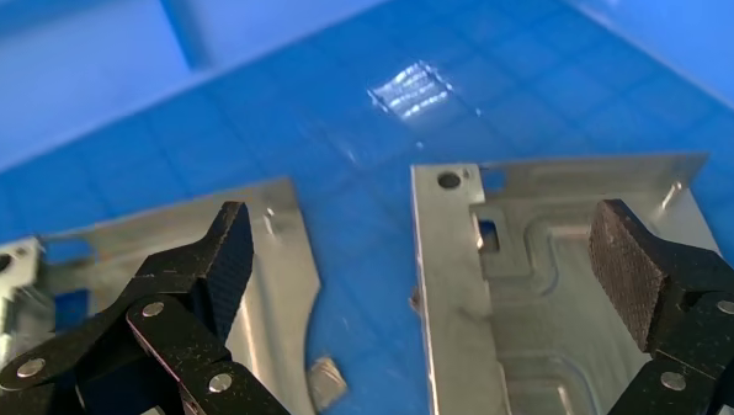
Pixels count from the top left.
### If I'm looking through this camera, how far away is the surface at <320, 293> in metres? A rough figure will do.
0.19 m

### Compute the depth of the surface at <647, 75> in camera coordinates. (Unit: metres) A rough figure will do.
0.25 m

### Nearer to camera: the surface at <659, 376>, or the surface at <572, 148>?
the surface at <659, 376>

### Say how much deeper the surface at <424, 1> sits than the surface at <221, 111>. (Unit: metres) A rough figure will do.
0.04 m

### Work out how far the surface at <482, 405> is from the camera's viewpoint. (Unit: metres) A rough figure will do.
0.15 m

### I want to know how far the surface at <482, 405> is from the surface at <221, 111>. (Unit: metres) A rough figure will do.
0.17 m

